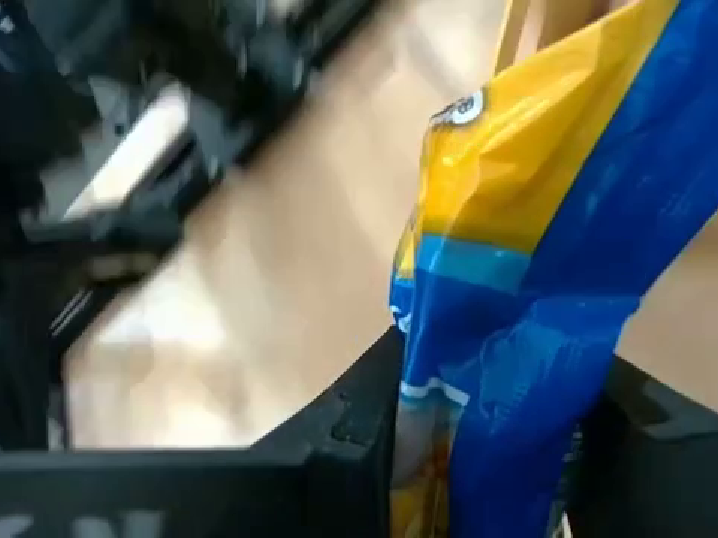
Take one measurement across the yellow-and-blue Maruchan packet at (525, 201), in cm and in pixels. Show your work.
Actual size ≈ 3.8 cm
Edge pixels: (425, 141), (654, 280)
Size in the image = √((654 − 425)² + (280 − 141)²) = 268 px
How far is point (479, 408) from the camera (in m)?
0.069
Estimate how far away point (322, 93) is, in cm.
38.2
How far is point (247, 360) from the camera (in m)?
0.352
